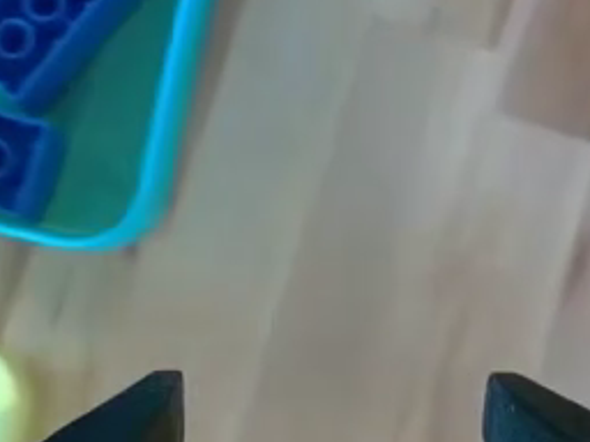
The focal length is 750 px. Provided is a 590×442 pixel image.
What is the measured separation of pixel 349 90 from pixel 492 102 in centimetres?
5.0

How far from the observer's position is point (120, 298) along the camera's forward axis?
0.255 meters

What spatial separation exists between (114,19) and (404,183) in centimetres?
11.5

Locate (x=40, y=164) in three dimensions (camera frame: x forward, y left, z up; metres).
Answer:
(0.242, 0.082, 0.018)

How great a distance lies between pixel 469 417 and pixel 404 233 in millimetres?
66

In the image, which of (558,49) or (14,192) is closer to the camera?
(14,192)

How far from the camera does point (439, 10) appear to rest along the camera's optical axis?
10.67 inches

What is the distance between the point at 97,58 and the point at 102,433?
0.687 feet

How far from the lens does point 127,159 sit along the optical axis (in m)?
0.262

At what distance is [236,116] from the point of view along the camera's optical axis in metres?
0.265

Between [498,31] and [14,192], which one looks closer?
[14,192]

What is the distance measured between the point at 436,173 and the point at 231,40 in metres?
0.086

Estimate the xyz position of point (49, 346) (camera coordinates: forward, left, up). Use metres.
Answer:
(0.253, 0.085, -0.043)

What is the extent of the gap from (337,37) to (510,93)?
0.063 m

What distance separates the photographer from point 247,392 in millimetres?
250

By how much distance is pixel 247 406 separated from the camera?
249mm

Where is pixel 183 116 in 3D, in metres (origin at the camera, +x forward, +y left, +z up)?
(0.264, 0.039, 0.036)

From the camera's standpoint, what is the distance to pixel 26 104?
0.247 m

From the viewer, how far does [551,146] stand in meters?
0.263

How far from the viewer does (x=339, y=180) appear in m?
0.261
